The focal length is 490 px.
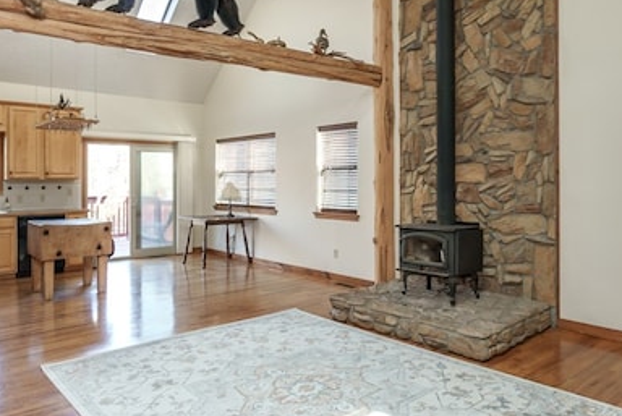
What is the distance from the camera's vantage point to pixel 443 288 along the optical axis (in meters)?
5.02

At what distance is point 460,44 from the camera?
16.4 feet

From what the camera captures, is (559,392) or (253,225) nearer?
(559,392)

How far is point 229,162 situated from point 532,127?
17.2 ft

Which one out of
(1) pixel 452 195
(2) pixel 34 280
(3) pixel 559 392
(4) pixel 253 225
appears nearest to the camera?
(3) pixel 559 392

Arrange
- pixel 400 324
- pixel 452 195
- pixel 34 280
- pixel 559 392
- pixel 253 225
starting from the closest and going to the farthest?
pixel 559 392 → pixel 400 324 → pixel 452 195 → pixel 34 280 → pixel 253 225

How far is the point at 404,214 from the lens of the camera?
18.5 feet

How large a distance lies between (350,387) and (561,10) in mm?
3657

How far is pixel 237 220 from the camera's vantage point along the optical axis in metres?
7.55

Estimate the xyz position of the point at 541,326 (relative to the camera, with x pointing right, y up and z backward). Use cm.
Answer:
(201, -103, -433)

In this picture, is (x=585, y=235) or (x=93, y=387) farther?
(x=585, y=235)

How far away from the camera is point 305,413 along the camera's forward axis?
9.14 feet

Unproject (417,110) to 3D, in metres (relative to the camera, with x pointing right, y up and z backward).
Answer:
(1.18, 1.08, -5.47)

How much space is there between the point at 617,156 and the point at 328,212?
3.44 metres

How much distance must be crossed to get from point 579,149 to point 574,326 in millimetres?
1534

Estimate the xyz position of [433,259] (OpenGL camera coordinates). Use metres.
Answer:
(1.17, -0.49, -4.74)

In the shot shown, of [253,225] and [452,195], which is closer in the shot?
[452,195]

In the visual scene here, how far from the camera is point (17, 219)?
6712 mm

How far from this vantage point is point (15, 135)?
689 cm

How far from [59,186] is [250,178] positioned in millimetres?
2906

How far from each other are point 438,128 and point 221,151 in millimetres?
4676

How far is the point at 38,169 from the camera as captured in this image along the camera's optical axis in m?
7.10

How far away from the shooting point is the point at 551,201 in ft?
14.5
